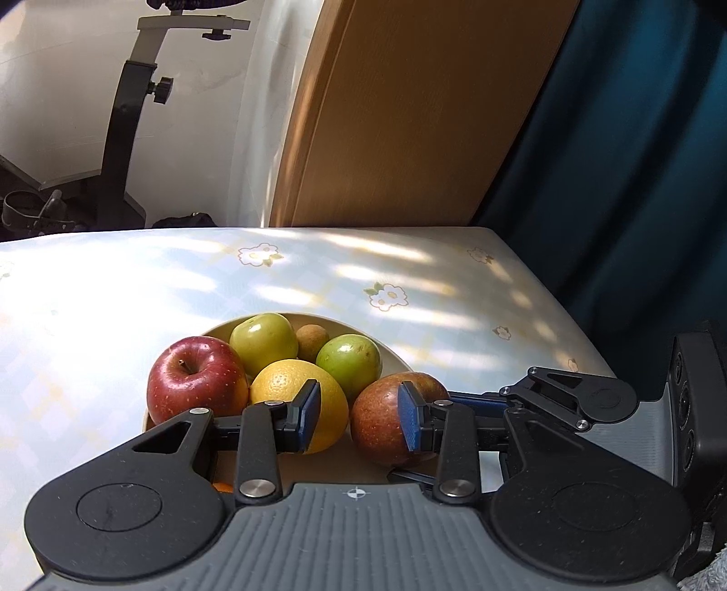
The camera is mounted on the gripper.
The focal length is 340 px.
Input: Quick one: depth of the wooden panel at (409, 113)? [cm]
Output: 34.8
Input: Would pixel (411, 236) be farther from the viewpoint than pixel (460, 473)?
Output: yes
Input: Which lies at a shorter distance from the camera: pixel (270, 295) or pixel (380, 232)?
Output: pixel (270, 295)
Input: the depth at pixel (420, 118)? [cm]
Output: 35.8
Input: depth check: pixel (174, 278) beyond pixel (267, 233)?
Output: no
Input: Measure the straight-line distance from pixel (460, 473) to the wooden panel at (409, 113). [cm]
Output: 38.9
